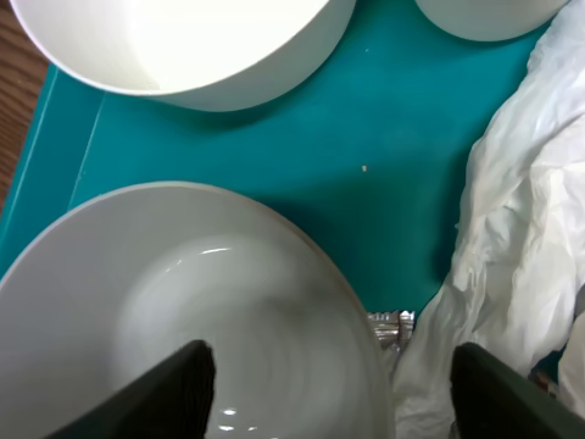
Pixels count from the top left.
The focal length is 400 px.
Question: Is the white bowl at 211,55 currently positioned right of the claw? Yes or no?
Answer: no

Question: Keeping the camera still, which direction would the teal tray at 388,114 have to move to be centred left-to-right in the image? Answer left or right.
Answer: left

Question: After a forward step of 20 centimeters, would the gripper's fingertips sit beyond the white bowl at 211,55? Yes or no?
Answer: yes

